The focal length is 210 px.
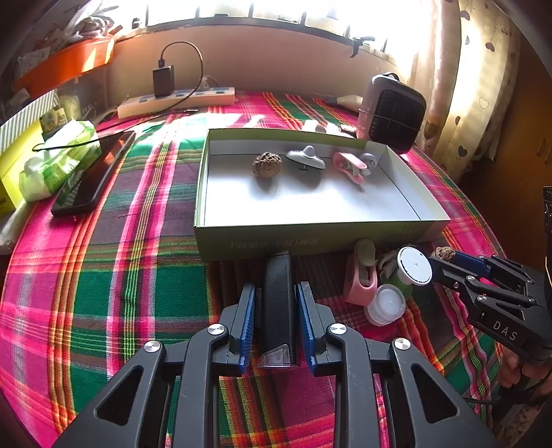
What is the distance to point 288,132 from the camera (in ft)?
0.74

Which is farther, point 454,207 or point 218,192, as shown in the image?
point 454,207

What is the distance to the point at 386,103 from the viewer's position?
253 mm

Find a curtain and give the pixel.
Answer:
[459, 86]

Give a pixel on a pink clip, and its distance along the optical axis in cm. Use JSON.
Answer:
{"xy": [360, 275], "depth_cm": 13.4}

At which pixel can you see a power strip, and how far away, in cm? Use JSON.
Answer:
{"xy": [176, 101], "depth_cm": 32.2}

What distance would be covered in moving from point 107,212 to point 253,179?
0.15 m

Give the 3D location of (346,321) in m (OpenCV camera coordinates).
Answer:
(0.048, 0.060, 0.131)

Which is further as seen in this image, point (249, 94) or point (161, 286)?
point (249, 94)

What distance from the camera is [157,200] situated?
0.570 ft

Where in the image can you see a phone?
(92, 172)

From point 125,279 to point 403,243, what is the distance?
238 mm

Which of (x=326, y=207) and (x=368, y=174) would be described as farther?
(x=368, y=174)

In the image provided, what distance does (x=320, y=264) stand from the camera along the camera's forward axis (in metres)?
0.16

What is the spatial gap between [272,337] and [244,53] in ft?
1.98

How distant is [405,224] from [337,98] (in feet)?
1.56

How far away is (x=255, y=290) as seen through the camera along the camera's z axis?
0.12 metres

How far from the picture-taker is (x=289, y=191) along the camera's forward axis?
0.20 m

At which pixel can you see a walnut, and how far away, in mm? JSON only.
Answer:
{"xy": [266, 164], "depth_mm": 195}

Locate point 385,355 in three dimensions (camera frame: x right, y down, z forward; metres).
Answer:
(0.042, 0.047, 0.064)

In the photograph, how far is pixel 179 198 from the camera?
178 millimetres

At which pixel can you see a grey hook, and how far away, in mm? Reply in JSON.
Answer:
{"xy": [306, 157], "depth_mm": 211}

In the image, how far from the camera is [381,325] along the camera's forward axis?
0.12 meters
